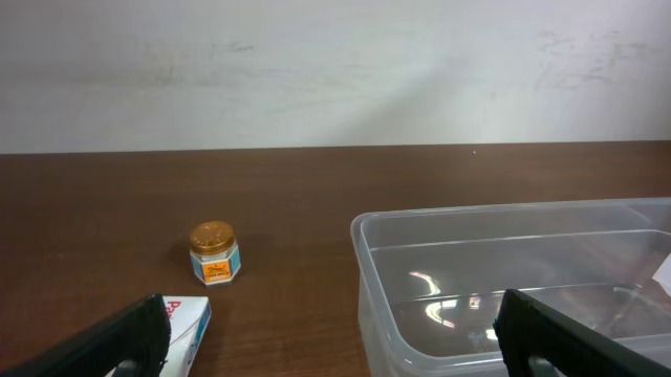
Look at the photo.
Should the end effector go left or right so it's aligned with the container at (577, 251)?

right

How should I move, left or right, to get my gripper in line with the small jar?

left

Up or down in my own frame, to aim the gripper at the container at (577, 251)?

down

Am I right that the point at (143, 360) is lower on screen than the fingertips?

yes

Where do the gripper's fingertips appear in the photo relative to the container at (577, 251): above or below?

below

